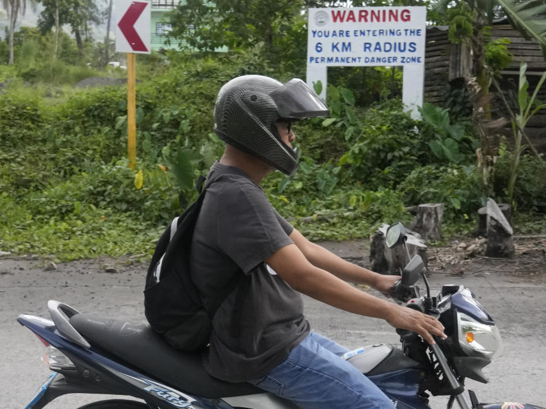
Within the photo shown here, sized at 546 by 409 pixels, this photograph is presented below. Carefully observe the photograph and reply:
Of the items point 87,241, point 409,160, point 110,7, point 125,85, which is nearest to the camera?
point 87,241

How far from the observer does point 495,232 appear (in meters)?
7.07

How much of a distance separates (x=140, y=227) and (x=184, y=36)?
7.04 m

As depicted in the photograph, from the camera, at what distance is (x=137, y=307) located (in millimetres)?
5759

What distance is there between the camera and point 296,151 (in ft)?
8.42

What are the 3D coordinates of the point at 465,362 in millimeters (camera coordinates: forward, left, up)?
(2417, -644, -529)

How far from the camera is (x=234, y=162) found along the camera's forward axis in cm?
253

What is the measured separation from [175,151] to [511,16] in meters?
5.09

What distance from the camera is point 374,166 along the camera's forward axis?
10051 mm

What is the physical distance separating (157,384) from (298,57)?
432 inches

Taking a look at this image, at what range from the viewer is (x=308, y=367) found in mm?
2432

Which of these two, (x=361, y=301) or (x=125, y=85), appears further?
(x=125, y=85)

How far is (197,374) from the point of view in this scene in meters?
2.47

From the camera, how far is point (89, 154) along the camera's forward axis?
10.5 meters

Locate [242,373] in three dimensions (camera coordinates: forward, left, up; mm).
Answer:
(2386, 99, -558)

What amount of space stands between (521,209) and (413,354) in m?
6.82

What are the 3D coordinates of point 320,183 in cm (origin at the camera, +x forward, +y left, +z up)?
(960, -63, 28)

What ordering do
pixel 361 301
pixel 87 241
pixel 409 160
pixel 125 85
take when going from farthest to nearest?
pixel 125 85 > pixel 409 160 > pixel 87 241 > pixel 361 301

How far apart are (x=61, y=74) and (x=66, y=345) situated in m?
17.1

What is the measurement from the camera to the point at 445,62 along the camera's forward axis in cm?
1157

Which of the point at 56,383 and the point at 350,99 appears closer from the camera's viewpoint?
the point at 56,383

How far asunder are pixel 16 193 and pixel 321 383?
796 centimetres

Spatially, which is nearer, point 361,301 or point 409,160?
point 361,301
